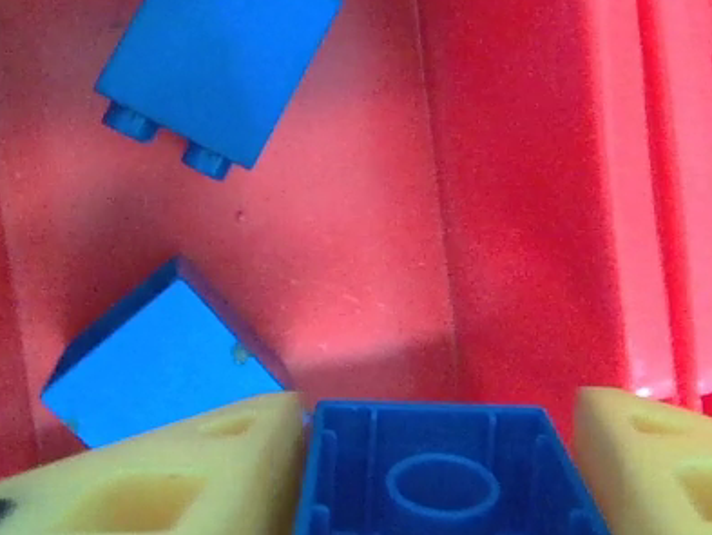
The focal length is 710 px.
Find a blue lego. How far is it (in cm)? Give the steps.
Pixel: (207, 66)
Edges: (139, 10), (290, 96)
Size in the image = √((290 - 139)² + (96 - 10)²) = 174 px
True size ≈ 3.1 cm
Distance = focal length × true size / size in the image = 710 × 3.1 / 174 = 12.6 cm
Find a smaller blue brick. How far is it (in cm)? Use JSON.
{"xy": [171, 356], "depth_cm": 13.1}
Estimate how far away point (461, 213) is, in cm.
16.8
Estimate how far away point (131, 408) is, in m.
0.13
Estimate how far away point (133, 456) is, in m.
0.07
